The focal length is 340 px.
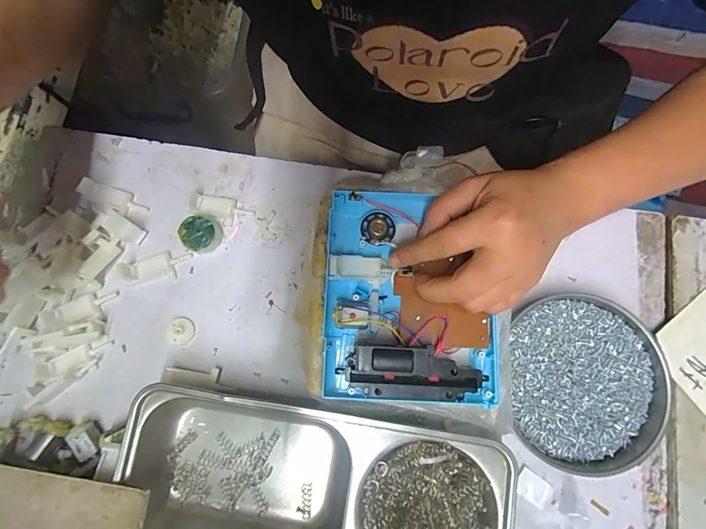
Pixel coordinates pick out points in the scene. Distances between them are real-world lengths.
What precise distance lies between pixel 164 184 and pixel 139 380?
0.180 m

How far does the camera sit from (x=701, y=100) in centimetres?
24.8

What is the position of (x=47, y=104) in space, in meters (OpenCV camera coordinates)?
(-0.311, -0.163, 0.348)

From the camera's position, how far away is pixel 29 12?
0.235 metres

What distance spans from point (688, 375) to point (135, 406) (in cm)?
44.4

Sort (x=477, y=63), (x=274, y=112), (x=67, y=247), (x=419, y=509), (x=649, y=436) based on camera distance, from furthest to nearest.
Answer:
(x=274, y=112) > (x=67, y=247) > (x=649, y=436) > (x=419, y=509) > (x=477, y=63)

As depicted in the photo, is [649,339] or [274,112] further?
[274,112]

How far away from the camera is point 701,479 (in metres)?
0.275

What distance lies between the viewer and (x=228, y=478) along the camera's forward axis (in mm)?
276

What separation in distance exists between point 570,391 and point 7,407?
474mm

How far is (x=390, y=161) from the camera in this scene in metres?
0.387

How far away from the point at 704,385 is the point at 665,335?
0.159 feet

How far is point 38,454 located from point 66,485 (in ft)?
0.169

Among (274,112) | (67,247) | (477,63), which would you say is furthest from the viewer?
(274,112)

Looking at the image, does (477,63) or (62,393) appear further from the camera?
(62,393)

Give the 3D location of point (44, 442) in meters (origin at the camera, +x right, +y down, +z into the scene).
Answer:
(-0.244, 0.140, 0.269)

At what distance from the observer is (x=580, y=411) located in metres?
0.282

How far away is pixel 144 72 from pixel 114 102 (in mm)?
125

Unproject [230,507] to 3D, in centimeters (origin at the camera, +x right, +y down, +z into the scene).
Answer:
(-9.7, 19.3, 27.0)

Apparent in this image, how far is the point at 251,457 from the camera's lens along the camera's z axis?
0.279m

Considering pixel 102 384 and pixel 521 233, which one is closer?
pixel 521 233

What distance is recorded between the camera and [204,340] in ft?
0.985

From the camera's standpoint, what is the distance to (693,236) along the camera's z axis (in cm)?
31.2
